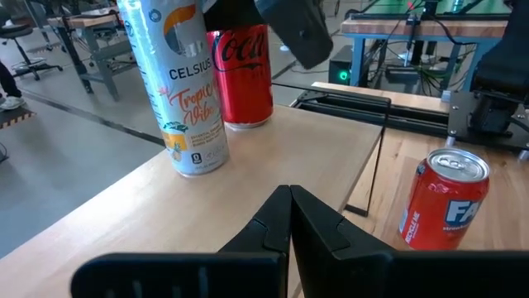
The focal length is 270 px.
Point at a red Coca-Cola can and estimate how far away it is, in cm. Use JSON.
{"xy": [240, 45], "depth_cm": 25.8}
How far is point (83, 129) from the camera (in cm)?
254.2
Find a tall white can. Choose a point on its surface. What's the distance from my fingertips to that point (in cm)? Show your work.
Where the fingertips would meet: at (291, 198), depth ≈ 11.0 cm
Tall white can: at (164, 21), depth ≈ 17.4 cm
Forward = object depth − fingertip depth = 17.4 − 11.0 = 6.4 cm
Right of the fingertips ≈ -7.7 cm
Down from the fingertips ≈ -10.4 cm
Total distance = √(forward² + right² + down²) = √(6.4² + (-7.7)² + (-10.4)²) = 14.4 cm
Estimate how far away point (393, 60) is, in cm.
245.3
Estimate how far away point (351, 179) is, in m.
0.23
